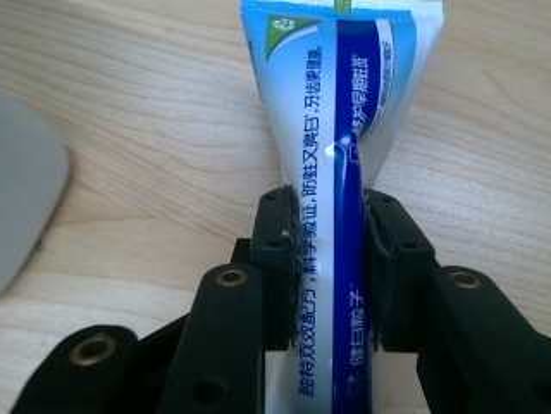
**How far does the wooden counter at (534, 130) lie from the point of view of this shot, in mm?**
135 millimetres

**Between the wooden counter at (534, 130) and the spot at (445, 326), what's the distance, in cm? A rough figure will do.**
11 centimetres

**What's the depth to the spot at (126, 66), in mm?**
150 millimetres

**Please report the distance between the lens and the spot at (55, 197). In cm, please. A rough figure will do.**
13 centimetres

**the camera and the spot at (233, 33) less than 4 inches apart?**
no

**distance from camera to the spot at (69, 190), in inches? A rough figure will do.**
6 inches

